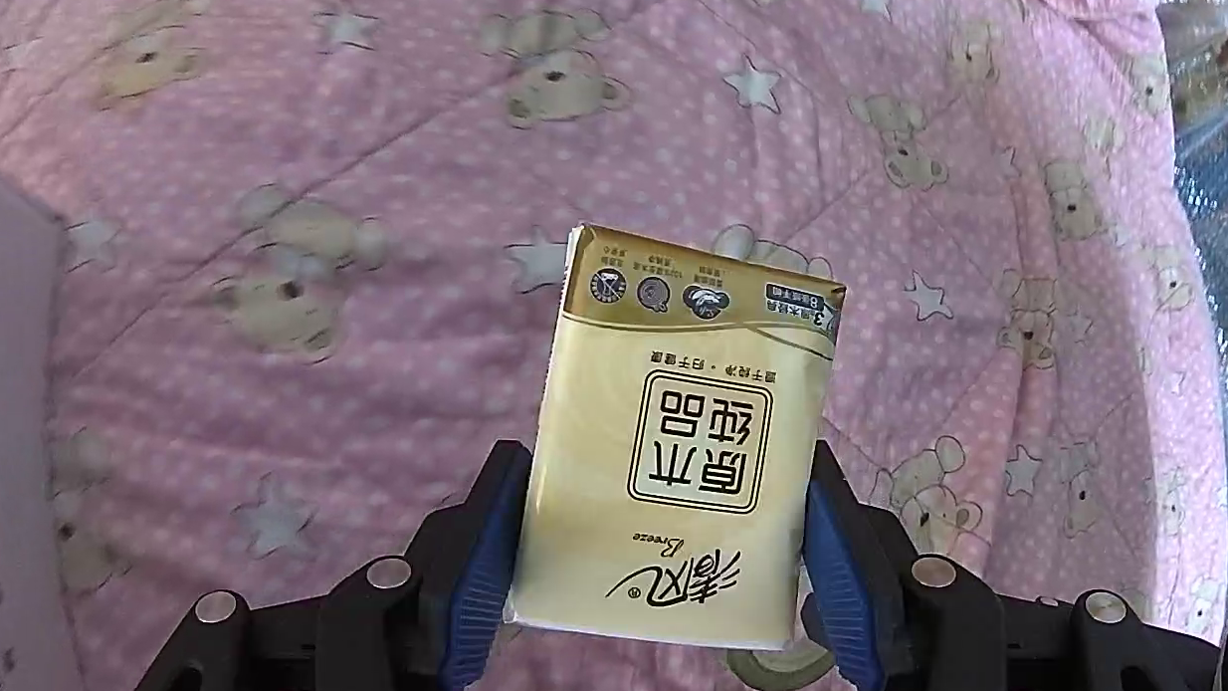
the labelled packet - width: 48 mm
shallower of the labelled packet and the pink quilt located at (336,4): the labelled packet
